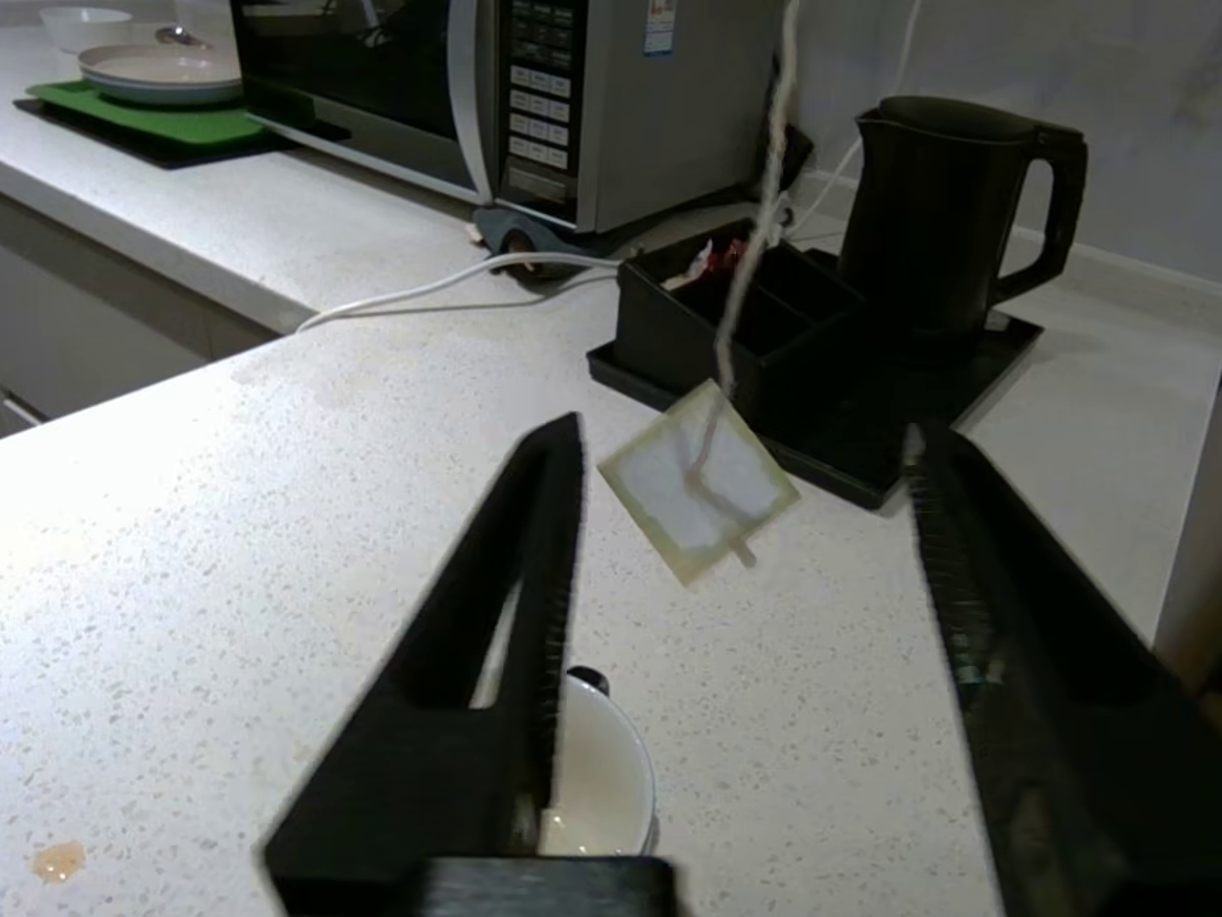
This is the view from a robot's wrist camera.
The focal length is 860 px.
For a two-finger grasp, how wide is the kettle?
About 7.0 inches, judging by the image.

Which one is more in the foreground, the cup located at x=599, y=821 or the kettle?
It looks like the cup is nearer.

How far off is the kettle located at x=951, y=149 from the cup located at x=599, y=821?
Just about 20.9 inches.

